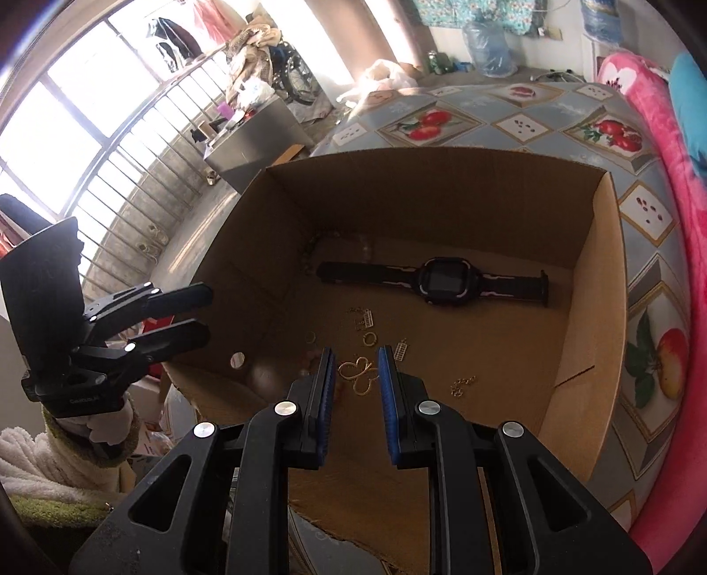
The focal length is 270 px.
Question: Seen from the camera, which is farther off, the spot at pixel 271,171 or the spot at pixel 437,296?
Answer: Looks like the spot at pixel 271,171.

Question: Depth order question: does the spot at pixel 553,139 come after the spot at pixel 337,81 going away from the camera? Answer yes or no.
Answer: No

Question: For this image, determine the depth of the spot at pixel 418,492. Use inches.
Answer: Looks like 6.8 inches.

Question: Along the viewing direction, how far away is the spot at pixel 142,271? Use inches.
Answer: About 72.0 inches.

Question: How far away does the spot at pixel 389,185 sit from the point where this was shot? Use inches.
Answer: Roughly 9.3 inches from the viewpoint.

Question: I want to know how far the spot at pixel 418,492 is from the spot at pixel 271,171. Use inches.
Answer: It comes to 14.2 inches.

